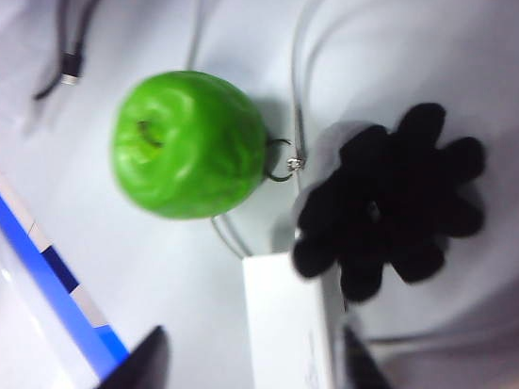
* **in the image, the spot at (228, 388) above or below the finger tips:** below
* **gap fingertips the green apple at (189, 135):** 0.117m
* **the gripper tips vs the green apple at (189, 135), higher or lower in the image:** lower
